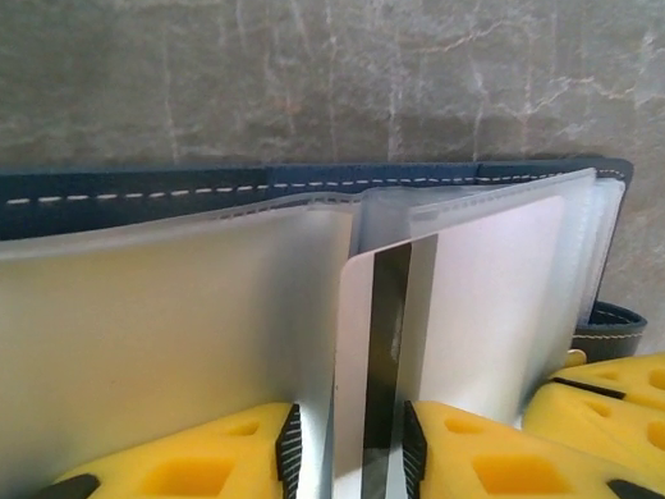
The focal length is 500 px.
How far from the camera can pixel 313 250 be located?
0.265ft

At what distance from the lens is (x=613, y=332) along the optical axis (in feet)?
0.420

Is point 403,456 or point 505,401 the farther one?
point 505,401

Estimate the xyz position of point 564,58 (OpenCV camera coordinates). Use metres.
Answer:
(0.049, -0.040, 0.103)

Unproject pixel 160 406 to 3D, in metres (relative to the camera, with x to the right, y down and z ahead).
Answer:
(-0.025, 0.023, 0.074)

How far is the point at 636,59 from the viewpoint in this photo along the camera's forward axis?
0.117 metres

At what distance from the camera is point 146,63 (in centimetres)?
6.2

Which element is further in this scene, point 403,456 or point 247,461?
point 403,456

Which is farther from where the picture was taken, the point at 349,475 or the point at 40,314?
the point at 349,475

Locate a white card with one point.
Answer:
[491, 314]

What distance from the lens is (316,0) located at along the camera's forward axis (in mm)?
71

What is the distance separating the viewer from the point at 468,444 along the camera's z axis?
7.2cm

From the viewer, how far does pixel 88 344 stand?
0.215ft

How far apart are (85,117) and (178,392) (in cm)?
4.0

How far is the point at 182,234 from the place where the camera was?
6.8cm

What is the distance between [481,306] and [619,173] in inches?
2.60

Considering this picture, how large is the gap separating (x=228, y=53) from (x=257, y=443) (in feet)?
0.179
